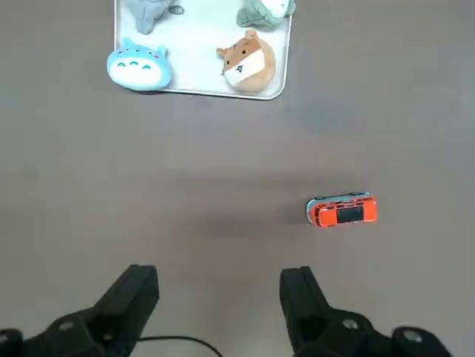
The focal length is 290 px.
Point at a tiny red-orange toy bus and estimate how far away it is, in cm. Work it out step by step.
Location: (329, 211)
Edge pixels: (306, 213), (376, 205)
Span in the image = sqrt((376 - 306)^2 + (213 - 205)^2) = 70 px
True span ≈ 12.8 cm
Depth = focal length * true span / span in the image = 290 * 12.8 / 70 = 53.0 cm
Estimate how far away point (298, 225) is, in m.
0.578
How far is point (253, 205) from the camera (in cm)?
56.8
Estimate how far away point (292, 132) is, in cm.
54.4
